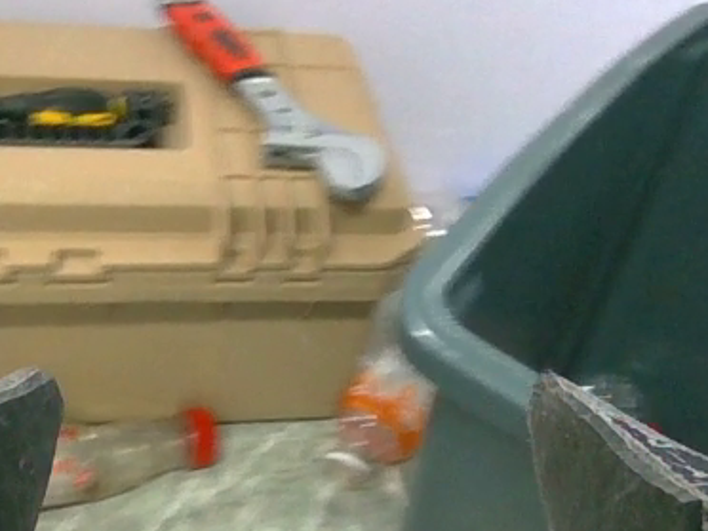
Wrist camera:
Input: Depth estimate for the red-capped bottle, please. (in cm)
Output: Approx. 52.9 cm.
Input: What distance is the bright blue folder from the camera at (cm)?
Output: Can't see any bright blue folder.
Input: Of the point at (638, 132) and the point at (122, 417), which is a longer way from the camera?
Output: The point at (122, 417).
